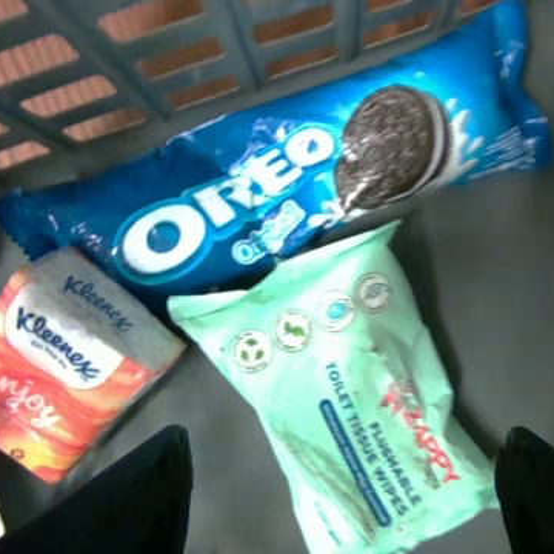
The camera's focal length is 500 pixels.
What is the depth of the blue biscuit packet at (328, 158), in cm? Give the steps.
Actual span ≈ 16.9 cm
Edges: (87, 253), (520, 84)
Span in the image = √((520 - 87)² + (253 - 84)²) = 465 px
Depth = focal length · actual span / span in the image = 500 · 16.9 / 465 = 18.2 cm
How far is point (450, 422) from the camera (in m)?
0.19
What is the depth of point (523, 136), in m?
0.19
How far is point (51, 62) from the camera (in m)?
0.13
